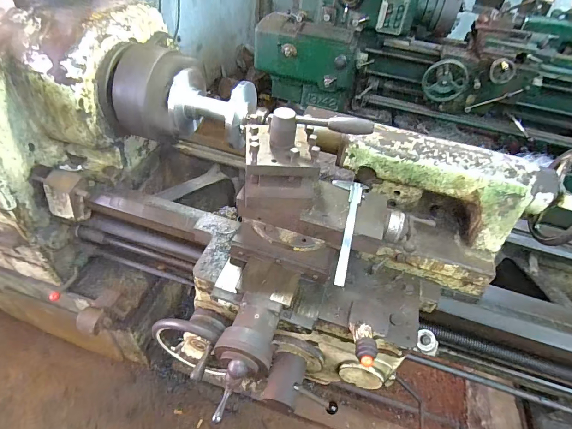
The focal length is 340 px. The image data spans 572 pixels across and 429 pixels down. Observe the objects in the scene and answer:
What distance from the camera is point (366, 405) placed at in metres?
1.411

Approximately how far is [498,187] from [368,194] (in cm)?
26.5

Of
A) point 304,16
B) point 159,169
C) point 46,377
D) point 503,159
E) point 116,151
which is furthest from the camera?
point 304,16

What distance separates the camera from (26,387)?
1.343 metres

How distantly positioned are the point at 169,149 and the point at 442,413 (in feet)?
4.980

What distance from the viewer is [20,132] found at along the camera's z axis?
807mm

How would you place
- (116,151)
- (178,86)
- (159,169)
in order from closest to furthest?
(178,86)
(116,151)
(159,169)

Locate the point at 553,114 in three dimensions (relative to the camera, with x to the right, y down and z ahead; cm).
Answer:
(166.3, -62.3, 208.6)

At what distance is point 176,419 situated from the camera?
1307mm

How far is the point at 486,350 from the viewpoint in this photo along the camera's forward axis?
0.921m

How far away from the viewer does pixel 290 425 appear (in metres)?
1.323

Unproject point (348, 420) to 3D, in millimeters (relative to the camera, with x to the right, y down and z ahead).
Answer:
(231, 769, 1252)

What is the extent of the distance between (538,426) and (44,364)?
5.974 feet

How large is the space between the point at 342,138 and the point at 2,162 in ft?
2.615

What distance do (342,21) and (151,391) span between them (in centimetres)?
206.4

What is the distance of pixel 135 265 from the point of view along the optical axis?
116.8cm

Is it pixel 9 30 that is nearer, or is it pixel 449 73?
pixel 9 30

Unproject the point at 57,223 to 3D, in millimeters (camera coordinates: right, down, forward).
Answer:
(-668, 26, 982)

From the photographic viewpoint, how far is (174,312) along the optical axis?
1.402 meters

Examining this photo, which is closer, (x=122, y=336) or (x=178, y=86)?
(x=178, y=86)

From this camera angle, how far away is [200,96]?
0.834m

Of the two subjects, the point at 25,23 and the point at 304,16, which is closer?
the point at 25,23

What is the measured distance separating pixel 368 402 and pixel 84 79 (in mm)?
1504
